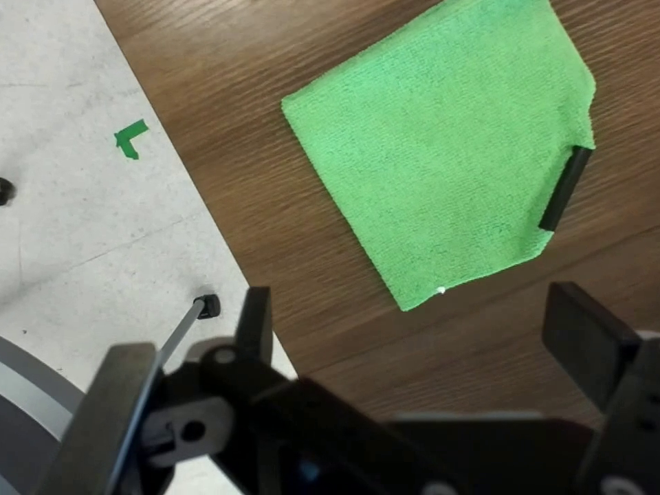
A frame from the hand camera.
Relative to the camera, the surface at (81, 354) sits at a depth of 1212 mm.
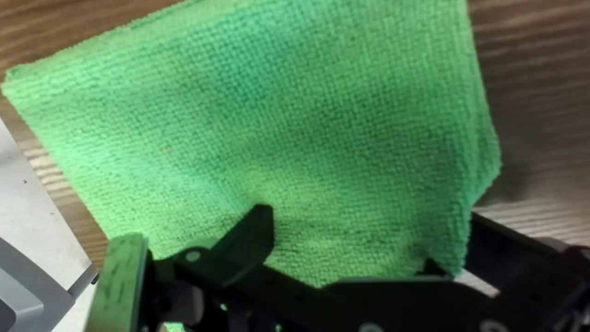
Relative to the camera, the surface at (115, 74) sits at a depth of 125 mm.
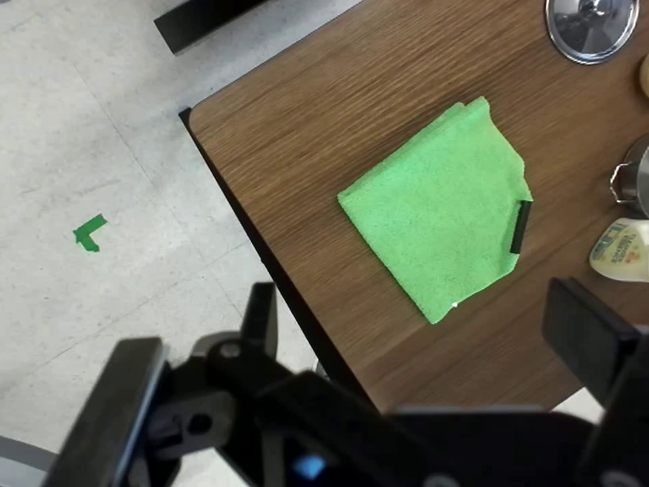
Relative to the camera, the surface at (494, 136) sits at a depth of 449 mm.
